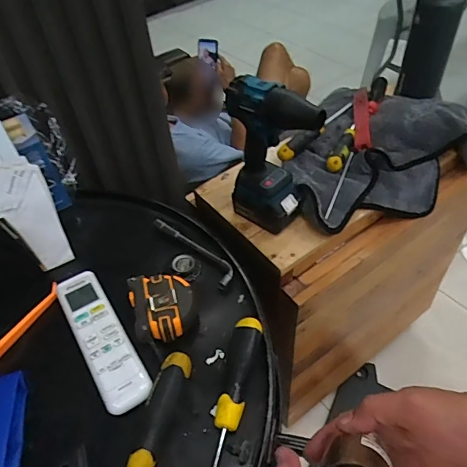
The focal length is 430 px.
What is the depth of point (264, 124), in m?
0.653
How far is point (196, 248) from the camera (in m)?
0.555
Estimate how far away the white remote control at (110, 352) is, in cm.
47.3
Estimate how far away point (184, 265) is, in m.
0.548
